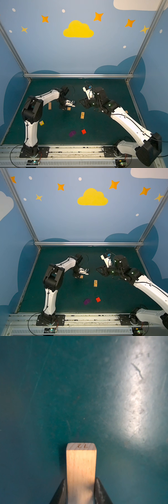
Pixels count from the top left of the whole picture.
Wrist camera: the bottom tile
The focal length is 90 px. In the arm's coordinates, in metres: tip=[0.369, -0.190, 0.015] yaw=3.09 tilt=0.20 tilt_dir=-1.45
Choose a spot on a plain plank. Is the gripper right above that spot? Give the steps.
Plain plank: at (81, 462)
Going straight down, the gripper lands at: (78, 483)
Gap right in the picture ≈ 0.003 m
Gap up in the picture ≈ 0.028 m
Picture right, in the arm's axes = (cos(yaw), sin(yaw)) = (cos(3.09), sin(3.09)) = (-0.999, 0.052)
Picture up, in the arm's axes = (-sin(yaw), cos(yaw)) = (-0.052, -0.999)
Move = gap right × picture right + gap up × picture up = 0.003 × (-0.999, 0.052) + 0.028 × (-0.052, -0.999) = (-0.004, -0.028) m
Goal = tip + move = (0.369, -0.190) + (-0.004, -0.028) = (0.365, -0.218) m
Distance to move = √((-0.004)² + (-0.028)²) = 0.028 m
Lined up (within 0.02 m)? 0.028 ≥ 0.02, so no
